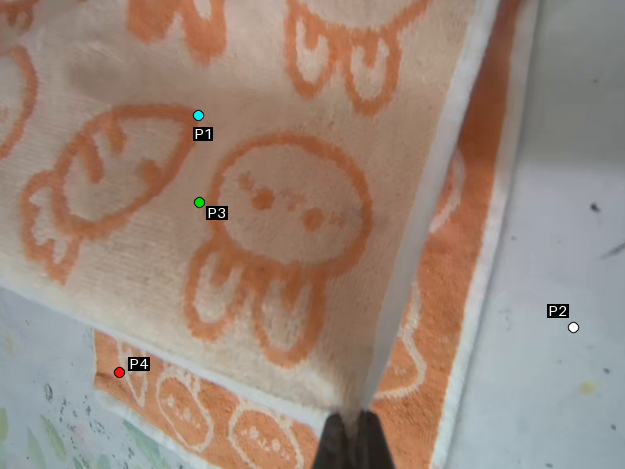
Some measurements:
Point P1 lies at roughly five inches from the camera.
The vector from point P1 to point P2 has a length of six inches.
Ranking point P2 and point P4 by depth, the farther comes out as point P4.
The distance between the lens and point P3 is five inches.
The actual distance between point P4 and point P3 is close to nine inches.
